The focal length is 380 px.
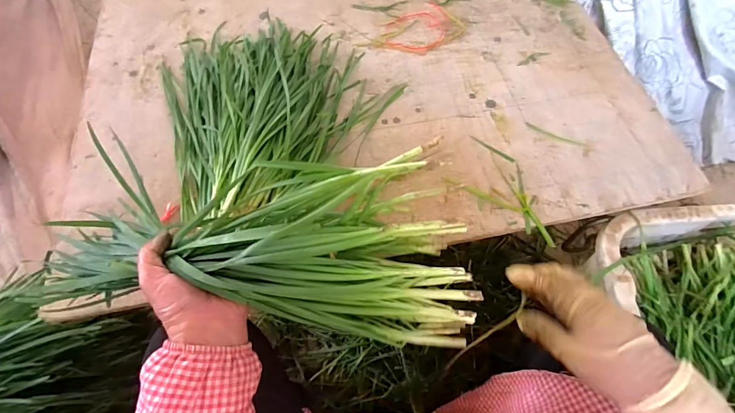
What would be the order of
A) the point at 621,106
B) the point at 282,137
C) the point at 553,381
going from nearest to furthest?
1. the point at 553,381
2. the point at 282,137
3. the point at 621,106

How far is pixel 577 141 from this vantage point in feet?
1.89

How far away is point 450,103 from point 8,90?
1243 millimetres

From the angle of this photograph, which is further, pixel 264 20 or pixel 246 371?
pixel 264 20

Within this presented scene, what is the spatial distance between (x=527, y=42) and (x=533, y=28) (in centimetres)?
3.9

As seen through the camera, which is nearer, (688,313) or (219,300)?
(219,300)

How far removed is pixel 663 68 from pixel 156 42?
1.07 meters

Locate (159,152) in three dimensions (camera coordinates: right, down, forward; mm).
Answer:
(-321, -84, 581)

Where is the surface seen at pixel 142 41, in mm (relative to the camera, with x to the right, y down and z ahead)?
(-411, -302, 688)

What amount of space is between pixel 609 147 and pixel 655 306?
241 mm

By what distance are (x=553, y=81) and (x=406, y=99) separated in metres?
0.25

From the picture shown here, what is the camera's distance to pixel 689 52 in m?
0.84

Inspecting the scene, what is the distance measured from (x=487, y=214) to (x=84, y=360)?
71.9 centimetres

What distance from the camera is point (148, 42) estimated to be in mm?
689

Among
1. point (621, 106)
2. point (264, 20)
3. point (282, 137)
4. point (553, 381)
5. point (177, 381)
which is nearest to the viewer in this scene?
point (177, 381)

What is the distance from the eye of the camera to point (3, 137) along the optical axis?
1.00 metres

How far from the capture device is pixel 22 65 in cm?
110.3

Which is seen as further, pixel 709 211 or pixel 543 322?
pixel 709 211

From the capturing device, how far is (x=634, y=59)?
82.7 cm

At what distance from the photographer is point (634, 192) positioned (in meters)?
0.53

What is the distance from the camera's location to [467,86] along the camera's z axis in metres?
0.63

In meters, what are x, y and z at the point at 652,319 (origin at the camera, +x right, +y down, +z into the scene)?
(0.411, 0.163, 0.543)

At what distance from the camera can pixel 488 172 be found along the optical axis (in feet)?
1.81
